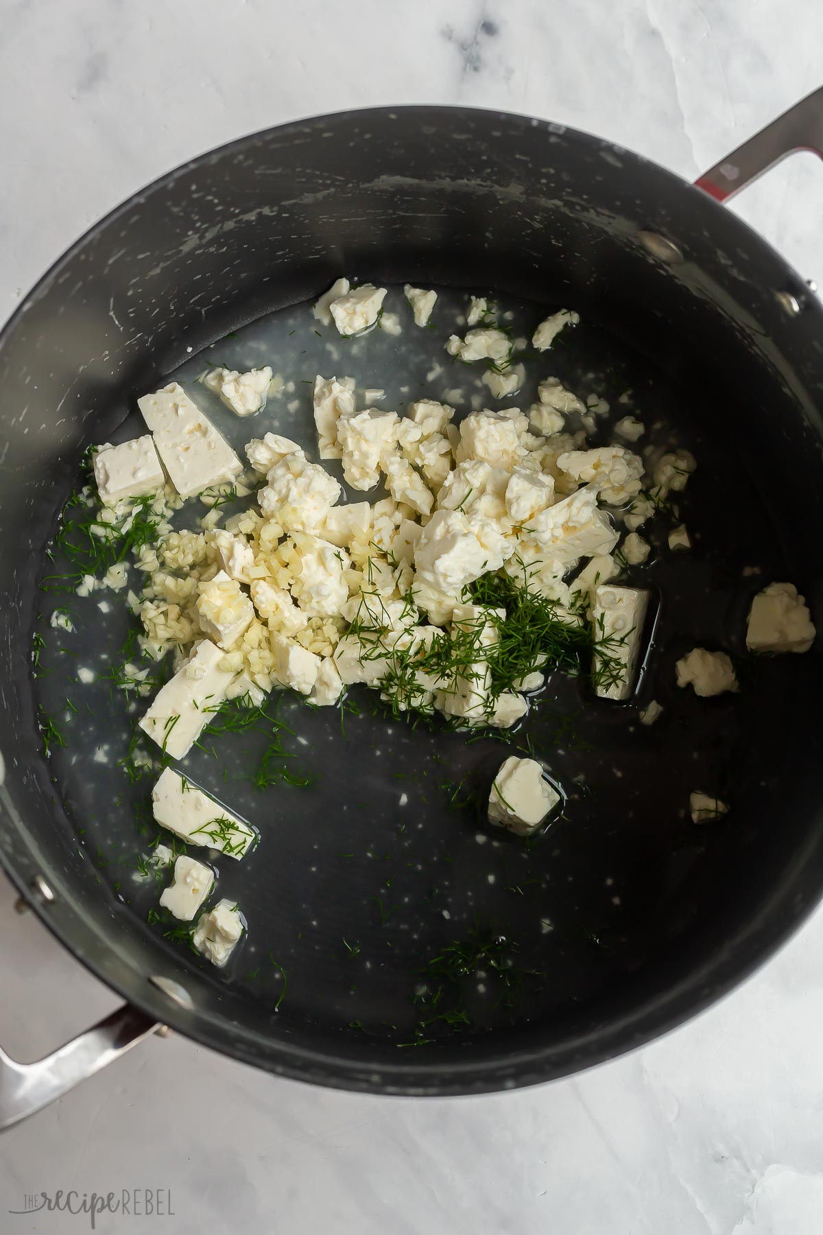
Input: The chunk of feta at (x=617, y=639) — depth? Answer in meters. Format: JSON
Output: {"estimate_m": 0.399}
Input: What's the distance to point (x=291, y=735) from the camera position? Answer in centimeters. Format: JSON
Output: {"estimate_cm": 40.9}
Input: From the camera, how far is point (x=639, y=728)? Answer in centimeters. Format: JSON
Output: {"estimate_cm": 41.1}
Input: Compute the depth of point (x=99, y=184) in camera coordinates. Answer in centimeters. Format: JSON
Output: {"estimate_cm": 42.6}
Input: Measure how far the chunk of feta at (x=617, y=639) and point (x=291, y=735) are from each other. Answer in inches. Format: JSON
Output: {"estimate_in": 4.5}
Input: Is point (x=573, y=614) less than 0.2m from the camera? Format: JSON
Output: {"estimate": false}
